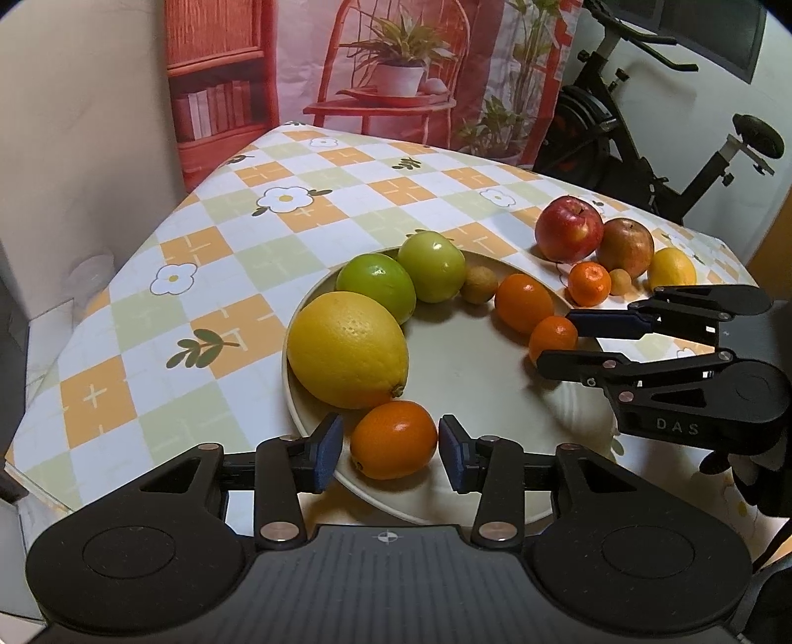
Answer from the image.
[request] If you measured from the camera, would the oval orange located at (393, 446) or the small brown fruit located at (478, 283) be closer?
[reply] the oval orange
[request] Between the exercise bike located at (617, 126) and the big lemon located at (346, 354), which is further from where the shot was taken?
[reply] the exercise bike
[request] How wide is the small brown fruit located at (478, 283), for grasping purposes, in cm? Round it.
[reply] 2 cm
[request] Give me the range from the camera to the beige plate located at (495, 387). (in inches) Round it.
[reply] 9 in
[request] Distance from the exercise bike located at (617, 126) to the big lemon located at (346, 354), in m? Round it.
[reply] 1.42 m
